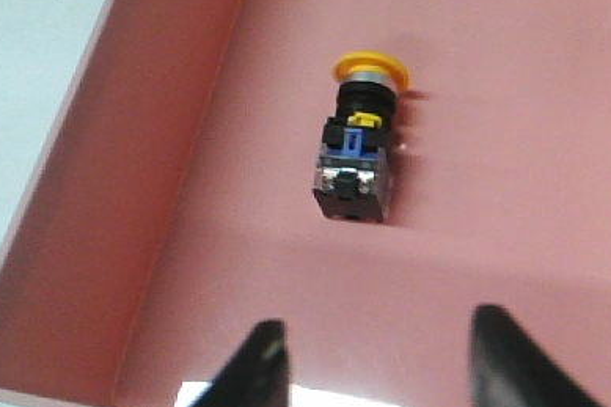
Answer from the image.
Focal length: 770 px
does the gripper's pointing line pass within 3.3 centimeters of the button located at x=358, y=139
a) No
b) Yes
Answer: a
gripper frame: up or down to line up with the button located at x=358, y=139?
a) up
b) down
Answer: b
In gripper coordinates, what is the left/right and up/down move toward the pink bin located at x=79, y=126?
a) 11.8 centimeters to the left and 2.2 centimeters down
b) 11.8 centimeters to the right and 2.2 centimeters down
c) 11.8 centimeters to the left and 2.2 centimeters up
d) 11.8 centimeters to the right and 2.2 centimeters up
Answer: a
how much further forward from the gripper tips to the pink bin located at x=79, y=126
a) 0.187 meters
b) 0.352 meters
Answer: a
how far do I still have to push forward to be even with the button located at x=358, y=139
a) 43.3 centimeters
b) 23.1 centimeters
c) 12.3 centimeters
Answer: b
